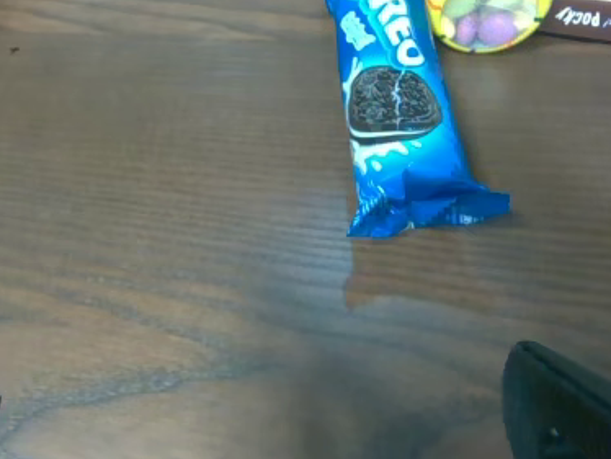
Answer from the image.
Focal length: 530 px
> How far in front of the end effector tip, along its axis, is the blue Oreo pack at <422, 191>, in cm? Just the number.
10.8
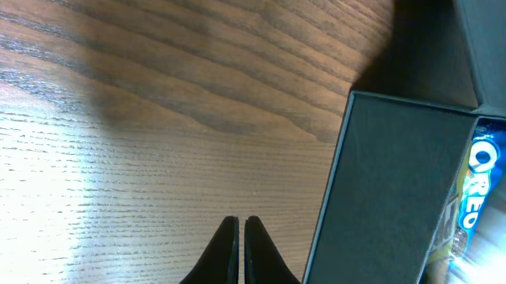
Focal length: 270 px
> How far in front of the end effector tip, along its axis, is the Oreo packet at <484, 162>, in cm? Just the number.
14.8
